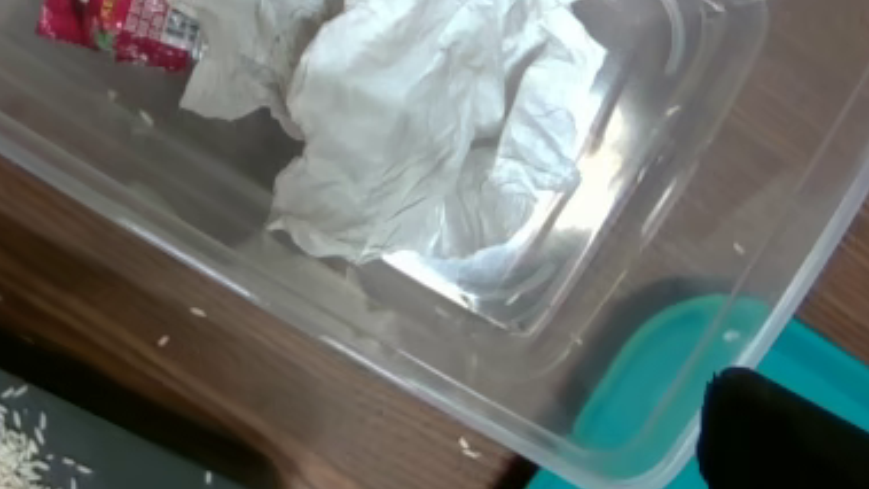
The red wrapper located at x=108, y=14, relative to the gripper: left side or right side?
My answer: left.
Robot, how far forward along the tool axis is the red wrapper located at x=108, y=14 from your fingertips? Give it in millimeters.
Approx. 183 millimeters.
